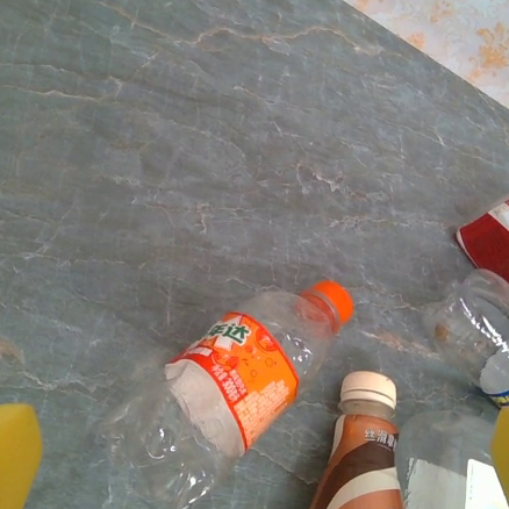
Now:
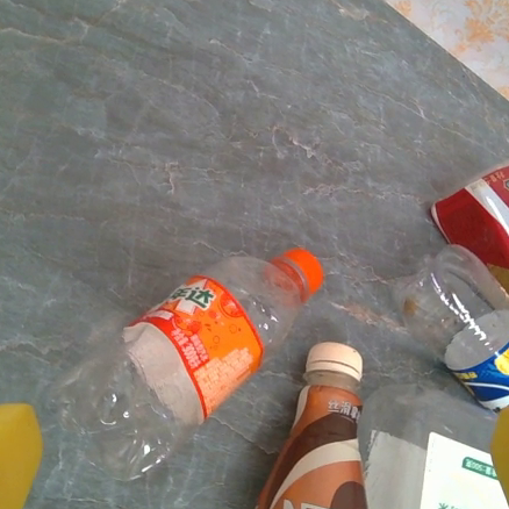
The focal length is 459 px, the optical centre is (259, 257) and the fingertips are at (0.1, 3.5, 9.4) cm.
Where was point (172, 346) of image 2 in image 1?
[212, 381]
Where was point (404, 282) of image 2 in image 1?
[434, 308]
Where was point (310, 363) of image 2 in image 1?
[345, 392]
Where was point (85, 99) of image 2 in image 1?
[121, 150]
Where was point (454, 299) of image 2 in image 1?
[485, 322]
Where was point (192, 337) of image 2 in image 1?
[231, 372]
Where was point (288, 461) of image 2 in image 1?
[328, 491]
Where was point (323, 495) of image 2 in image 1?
out of view
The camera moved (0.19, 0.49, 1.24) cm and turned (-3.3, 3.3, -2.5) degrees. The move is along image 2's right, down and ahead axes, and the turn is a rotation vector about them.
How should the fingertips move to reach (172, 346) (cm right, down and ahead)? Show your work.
Match in image 1: (212, 381)
Lens distortion: small
With the camera's turn undone = (212, 381) rotated by (3.3, -3.3, 2.5) degrees = (181, 351)
Disparity in x = 181 − 172 = 9 px, too small to triangulate
Estimated depth ≈ 19.6 cm
Right of the camera = (x − centre x) × depth / focal length = (172 − 259) × 19.6 / 459 = -3.7 cm
Down from the camera = (y − centre y) × depth / focal length = (346 − 257) × 19.6 / 459 = 3.8 cm
From the fingertips = (right, down, depth) − fingertips = (-3.7, 3.8, 19.6) − (0.1, 3.5, 9.4) = (-3.8, 0.3, 10.2) cm
Between the fingers? no
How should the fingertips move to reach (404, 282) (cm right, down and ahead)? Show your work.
Match in image 1: (434, 308)
Lens distortion: small
With the camera's turn undone = (434, 308) rotated by (3.3, -3.3, 2.5) degrees = (402, 287)
Disparity in y = 287 − 282 = 5 px, too small to triangulate
Estimated depth ≈ 30.8 cm
Right of the camera = (x − centre x) × depth / focal length = (404 − 259) × 30.8 / 459 = 9.7 cm
Down from the camera = (y − centre y) × depth / focal length = (282 − 257) × 30.8 / 459 = 1.7 cm
From the fingertips = (right, down, depth) − fingertips = (9.7, 1.7, 30.8) − (0.1, 3.5, 9.4) = (9.6, -1.8, 21.4) cm
Between the fingers? no
